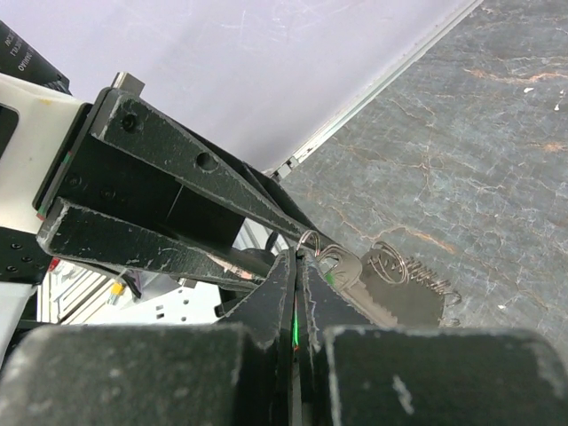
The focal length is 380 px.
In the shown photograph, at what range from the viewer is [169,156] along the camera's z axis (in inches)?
6.18

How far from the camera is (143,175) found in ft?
0.536

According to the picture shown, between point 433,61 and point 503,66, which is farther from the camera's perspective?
point 433,61

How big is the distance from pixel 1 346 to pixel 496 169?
1.767 feet

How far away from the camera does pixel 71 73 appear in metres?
0.508

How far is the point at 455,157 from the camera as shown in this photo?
494 millimetres

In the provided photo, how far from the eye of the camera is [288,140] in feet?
2.349

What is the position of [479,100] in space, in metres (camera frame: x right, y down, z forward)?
(0.269, -0.154, 0.513)

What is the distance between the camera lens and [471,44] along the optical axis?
0.563 metres

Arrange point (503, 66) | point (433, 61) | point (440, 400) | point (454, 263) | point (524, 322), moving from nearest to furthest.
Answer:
point (440, 400), point (524, 322), point (454, 263), point (503, 66), point (433, 61)

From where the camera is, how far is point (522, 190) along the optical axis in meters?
0.428

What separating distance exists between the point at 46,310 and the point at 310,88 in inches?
29.13

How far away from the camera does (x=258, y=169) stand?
0.731 m

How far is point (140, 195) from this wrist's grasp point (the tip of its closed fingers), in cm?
7.2

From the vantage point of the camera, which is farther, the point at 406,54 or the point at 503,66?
the point at 406,54

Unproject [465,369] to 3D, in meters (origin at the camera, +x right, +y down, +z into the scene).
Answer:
(0.015, 0.013, 0.030)

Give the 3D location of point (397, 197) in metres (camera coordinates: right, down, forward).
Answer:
(0.155, -0.021, 0.517)

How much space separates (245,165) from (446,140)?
39.6cm

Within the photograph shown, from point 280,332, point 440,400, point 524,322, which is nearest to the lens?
point 440,400

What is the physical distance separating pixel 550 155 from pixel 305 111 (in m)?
0.392

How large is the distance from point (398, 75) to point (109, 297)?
2.190ft

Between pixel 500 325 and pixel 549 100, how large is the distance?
28.7 cm

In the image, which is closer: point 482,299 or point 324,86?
point 482,299

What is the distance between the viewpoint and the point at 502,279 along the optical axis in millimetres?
399

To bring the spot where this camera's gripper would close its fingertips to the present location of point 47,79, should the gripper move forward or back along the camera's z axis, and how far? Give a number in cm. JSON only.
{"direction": "forward", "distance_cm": 5.6}

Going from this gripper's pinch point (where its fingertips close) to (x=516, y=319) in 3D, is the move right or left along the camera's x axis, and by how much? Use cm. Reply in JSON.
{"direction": "right", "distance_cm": 23.1}

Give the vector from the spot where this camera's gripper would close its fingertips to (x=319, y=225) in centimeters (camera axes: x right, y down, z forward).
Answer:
(4.8, 0.2, 41.9)
